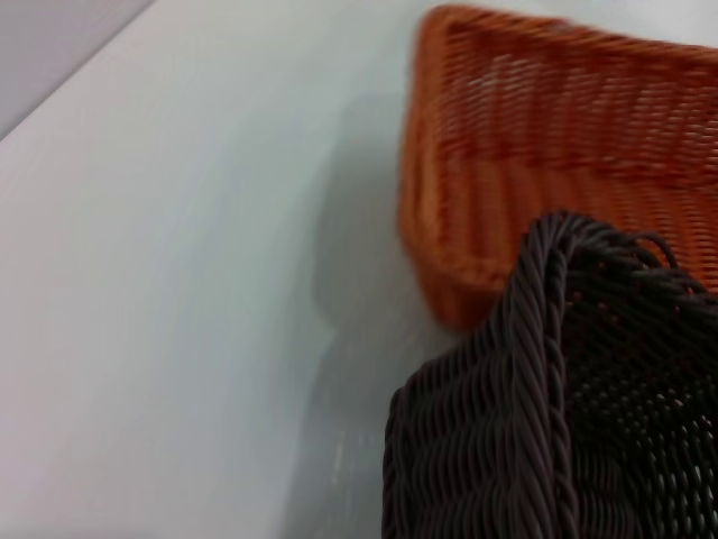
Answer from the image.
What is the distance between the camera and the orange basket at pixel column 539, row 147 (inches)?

Roughly 18.4in.

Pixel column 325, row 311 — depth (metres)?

About 0.393m from the camera.

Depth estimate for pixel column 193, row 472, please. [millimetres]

The camera is 330mm from pixel column 193, row 472.

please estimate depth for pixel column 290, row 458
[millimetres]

It's roughly 340mm from the lens.

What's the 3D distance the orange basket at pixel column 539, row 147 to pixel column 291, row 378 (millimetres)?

237mm

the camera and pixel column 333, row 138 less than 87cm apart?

yes

